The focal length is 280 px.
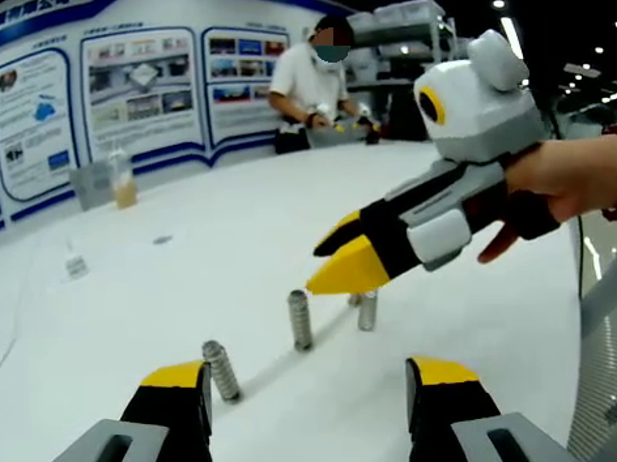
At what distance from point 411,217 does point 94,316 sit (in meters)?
0.358

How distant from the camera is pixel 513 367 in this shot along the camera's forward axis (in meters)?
0.162

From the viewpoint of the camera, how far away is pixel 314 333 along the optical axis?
238 mm

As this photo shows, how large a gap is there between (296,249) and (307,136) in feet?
4.075

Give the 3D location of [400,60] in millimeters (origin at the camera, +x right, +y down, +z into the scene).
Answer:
(1295, -2377, 3187)

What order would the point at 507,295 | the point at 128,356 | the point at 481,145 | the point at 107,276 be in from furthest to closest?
1. the point at 107,276
2. the point at 507,295
3. the point at 128,356
4. the point at 481,145

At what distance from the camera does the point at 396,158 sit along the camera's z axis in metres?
1.043

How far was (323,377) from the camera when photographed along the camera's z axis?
191 millimetres

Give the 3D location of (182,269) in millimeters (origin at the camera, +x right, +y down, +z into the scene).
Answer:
(-177, 54, 358)

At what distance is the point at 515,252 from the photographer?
1.064 ft

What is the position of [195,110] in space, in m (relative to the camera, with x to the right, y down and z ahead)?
(-0.928, -1.000, 1.999)

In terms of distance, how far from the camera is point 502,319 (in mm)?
216

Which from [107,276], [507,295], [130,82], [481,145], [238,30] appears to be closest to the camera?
[481,145]

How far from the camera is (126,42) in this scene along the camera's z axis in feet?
4.505

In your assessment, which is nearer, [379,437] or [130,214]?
[379,437]

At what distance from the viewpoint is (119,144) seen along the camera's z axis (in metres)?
1.642

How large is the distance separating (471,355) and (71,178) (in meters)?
1.667

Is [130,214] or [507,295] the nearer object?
[507,295]

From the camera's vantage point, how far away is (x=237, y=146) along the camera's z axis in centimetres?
238.2

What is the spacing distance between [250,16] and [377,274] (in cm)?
281.9

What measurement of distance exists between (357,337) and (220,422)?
13.5 cm

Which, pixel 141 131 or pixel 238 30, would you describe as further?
pixel 238 30

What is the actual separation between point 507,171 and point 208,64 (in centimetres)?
245.0
